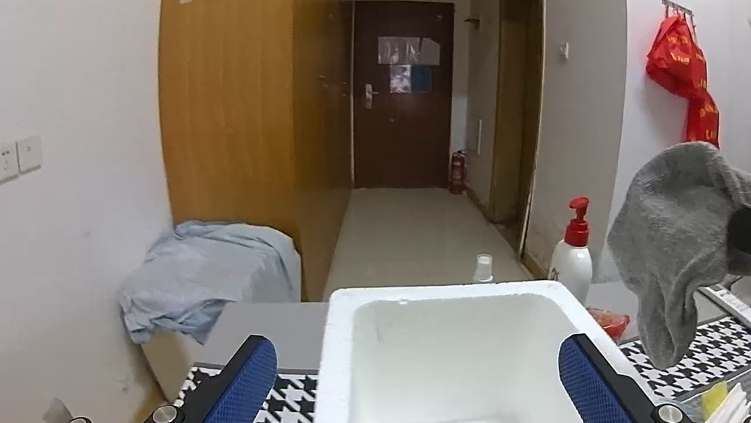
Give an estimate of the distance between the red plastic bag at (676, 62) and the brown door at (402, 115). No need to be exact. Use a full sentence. The distance from the red plastic bag at (676, 62) to the brown door at (402, 115) is 2970 millimeters.
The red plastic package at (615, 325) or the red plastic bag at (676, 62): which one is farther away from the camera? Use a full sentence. Between the red plastic package at (615, 325) and the red plastic bag at (676, 62), the greater distance from the camera belongs to the red plastic bag.
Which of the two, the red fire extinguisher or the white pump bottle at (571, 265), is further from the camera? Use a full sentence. When the red fire extinguisher and the white pump bottle at (571, 265) are compared by camera distance, the farther is the red fire extinguisher.
